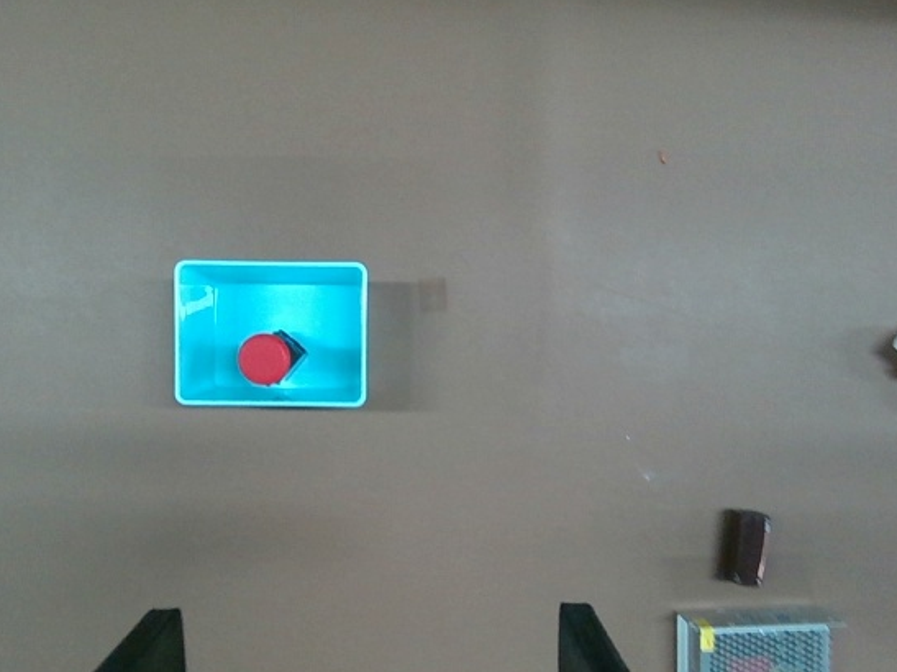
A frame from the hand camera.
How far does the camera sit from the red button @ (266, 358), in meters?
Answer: approximately 0.468 m
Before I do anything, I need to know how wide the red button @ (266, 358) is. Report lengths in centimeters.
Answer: approximately 3.9 cm
